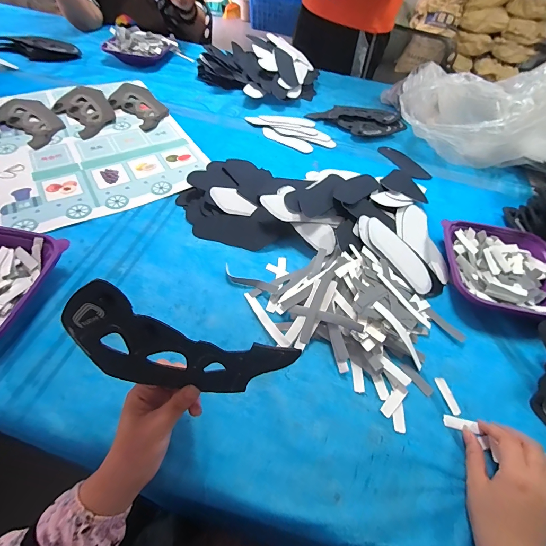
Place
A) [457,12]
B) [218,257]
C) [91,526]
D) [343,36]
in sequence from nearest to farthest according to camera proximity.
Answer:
1. [91,526]
2. [218,257]
3. [343,36]
4. [457,12]

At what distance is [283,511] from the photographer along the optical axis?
300 mm

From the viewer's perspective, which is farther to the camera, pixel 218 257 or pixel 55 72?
pixel 55 72

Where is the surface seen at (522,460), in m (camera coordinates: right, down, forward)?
(0.253, 0.190, 0.308)

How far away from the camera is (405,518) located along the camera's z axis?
0.30 metres

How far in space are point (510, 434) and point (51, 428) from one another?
492mm

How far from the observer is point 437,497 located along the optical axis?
317 mm

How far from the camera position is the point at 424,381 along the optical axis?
0.39 m

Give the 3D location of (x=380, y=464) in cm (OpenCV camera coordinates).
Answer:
(11.8, 21.0, 33.3)

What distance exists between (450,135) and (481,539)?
695 millimetres

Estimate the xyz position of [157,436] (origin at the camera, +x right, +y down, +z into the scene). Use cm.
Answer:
(-10.6, 14.9, 27.8)

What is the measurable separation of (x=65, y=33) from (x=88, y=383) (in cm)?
107.7

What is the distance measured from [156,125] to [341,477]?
2.470 feet

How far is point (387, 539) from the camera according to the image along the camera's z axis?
29.4 cm

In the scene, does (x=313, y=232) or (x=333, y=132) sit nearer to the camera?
(x=313, y=232)

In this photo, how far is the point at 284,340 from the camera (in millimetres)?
410

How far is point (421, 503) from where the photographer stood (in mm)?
314

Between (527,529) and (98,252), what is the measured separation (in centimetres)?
60.5

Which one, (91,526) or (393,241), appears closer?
(91,526)

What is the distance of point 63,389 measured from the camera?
0.34 m

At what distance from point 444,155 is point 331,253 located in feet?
1.47

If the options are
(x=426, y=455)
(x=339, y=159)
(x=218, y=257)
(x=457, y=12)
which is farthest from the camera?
(x=457, y=12)

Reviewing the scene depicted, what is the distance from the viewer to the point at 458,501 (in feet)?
1.04
